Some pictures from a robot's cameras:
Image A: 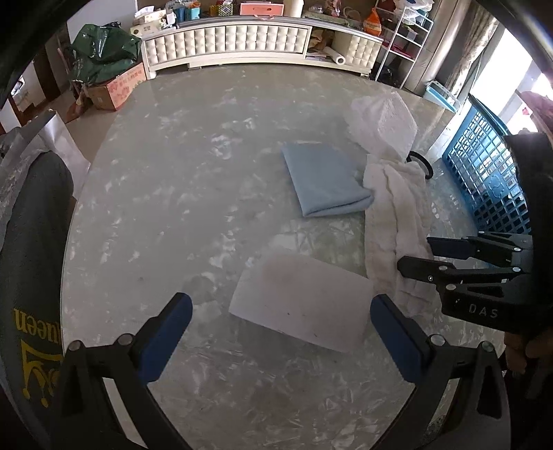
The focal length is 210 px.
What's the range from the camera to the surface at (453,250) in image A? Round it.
approximately 15 cm
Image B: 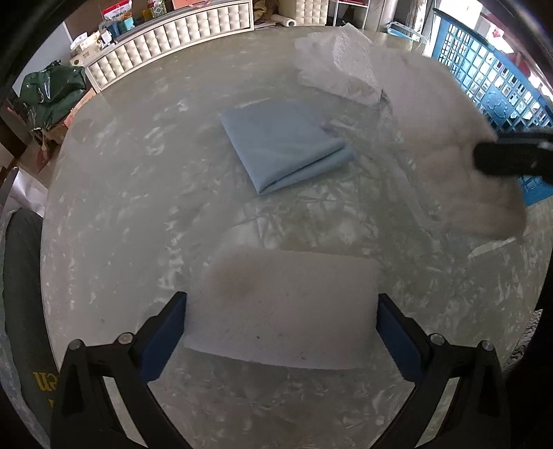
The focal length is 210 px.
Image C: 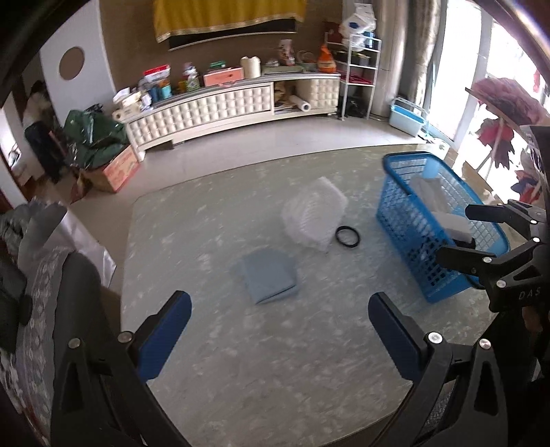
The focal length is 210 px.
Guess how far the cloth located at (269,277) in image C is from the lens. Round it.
approximately 31 cm
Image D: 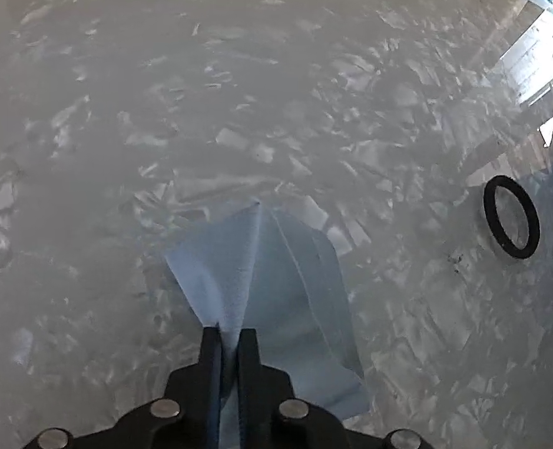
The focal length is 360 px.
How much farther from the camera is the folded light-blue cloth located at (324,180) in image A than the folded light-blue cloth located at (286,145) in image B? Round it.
6 cm
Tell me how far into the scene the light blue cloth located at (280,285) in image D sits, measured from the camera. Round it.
approximately 12 cm
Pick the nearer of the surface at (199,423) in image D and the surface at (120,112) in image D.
the surface at (199,423) in image D
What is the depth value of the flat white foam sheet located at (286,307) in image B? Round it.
approximately 10 cm
